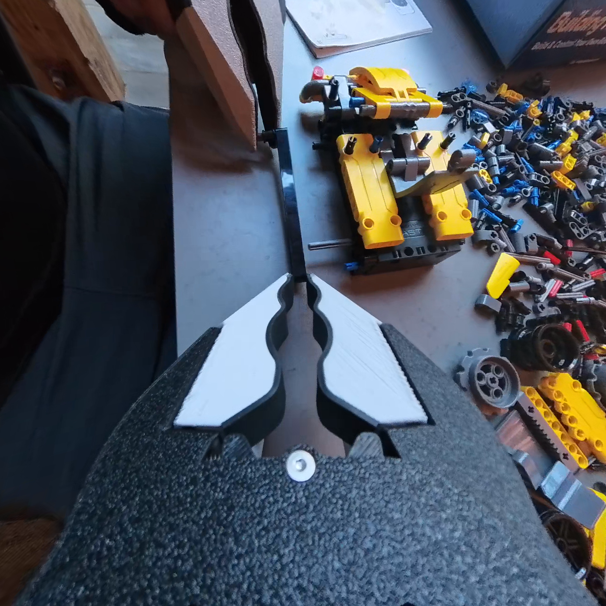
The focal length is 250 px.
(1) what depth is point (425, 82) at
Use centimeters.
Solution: About 22.0 centimeters.
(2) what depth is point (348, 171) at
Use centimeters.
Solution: About 14.8 centimeters.
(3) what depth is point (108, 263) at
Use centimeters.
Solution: About 23.1 centimeters.
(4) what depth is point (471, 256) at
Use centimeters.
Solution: About 18.7 centimeters.
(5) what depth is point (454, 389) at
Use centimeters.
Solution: About 7.2 centimeters.
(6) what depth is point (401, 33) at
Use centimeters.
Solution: About 22.8 centimeters.
